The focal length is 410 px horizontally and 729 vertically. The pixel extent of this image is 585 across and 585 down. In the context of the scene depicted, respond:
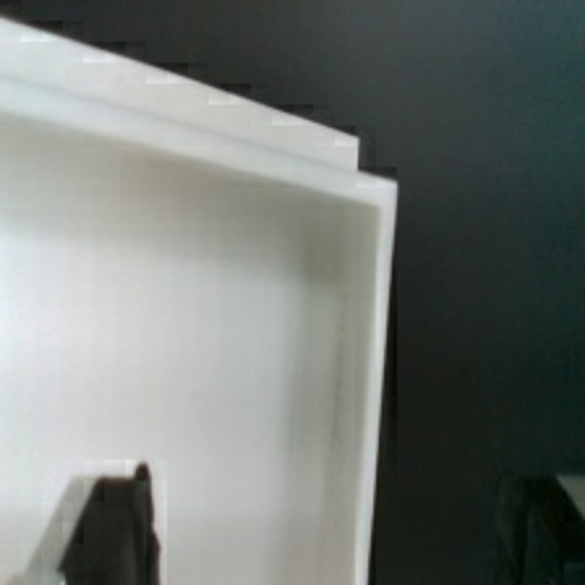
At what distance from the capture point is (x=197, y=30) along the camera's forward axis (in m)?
0.199

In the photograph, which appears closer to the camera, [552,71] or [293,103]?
[293,103]

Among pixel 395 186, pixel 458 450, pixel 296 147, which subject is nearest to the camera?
pixel 296 147

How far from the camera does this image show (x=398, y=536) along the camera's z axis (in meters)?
0.246

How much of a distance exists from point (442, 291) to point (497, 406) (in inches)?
2.31

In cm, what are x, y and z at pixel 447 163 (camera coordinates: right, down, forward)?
(8.8, -4.1, 24.1)

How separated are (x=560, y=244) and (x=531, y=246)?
23 millimetres

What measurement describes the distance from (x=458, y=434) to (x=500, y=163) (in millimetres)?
96

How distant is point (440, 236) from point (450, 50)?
6.0 centimetres

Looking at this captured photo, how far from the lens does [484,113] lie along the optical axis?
0.805ft

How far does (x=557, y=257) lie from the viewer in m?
0.266

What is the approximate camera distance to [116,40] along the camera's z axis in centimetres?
19.0

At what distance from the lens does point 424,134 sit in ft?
0.772

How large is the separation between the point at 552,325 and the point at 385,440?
0.404 ft

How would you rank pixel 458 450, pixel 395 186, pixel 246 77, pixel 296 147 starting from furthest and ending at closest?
pixel 458 450
pixel 395 186
pixel 246 77
pixel 296 147

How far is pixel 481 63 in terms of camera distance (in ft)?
0.797

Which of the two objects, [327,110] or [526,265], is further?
[526,265]

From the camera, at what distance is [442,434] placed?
0.819 ft

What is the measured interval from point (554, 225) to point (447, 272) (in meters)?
0.080

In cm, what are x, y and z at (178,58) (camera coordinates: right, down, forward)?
(-5.6, -6.1, 19.7)

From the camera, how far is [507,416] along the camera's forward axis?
10.33 inches

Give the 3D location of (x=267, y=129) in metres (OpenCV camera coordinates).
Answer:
(-0.013, -0.040, 0.185)
